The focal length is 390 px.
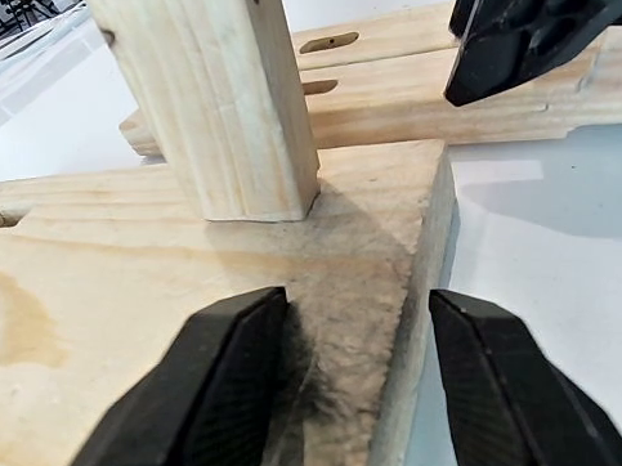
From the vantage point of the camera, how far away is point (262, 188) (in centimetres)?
11.9

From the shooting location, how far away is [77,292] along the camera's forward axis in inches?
5.39

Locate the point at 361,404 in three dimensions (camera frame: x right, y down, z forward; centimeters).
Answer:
(1.0, 3.5, 7.6)

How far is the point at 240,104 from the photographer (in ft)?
0.348

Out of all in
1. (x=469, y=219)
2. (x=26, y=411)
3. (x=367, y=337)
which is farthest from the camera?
(x=469, y=219)

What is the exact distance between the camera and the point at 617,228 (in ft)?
0.386

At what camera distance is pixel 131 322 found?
119mm

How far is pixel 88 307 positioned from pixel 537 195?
158 millimetres

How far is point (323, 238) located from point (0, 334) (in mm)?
114

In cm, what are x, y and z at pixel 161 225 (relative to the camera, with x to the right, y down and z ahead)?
(-5.2, -0.2, 14.5)

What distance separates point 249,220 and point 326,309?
0.155ft

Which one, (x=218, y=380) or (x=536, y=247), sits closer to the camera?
(x=218, y=380)

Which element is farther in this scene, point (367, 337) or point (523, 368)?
point (367, 337)

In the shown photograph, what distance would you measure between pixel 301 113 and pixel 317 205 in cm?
2.7

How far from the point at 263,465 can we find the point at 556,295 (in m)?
0.095

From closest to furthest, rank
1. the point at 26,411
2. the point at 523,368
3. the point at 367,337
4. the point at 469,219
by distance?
the point at 523,368 < the point at 367,337 < the point at 26,411 < the point at 469,219

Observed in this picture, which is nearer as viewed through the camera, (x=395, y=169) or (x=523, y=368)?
(x=523, y=368)

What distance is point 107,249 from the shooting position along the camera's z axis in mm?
147

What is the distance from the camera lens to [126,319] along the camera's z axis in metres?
0.120

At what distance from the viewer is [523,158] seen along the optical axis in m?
0.152

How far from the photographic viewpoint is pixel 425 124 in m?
0.161

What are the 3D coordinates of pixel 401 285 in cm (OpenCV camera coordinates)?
(2.2, 1.3, 9.1)
